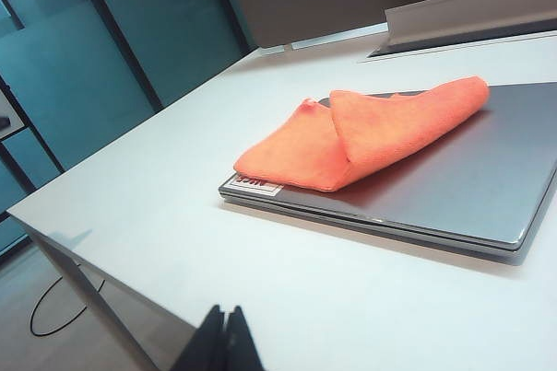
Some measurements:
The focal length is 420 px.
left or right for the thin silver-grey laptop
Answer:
right
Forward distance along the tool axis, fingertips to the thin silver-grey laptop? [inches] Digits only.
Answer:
7.9
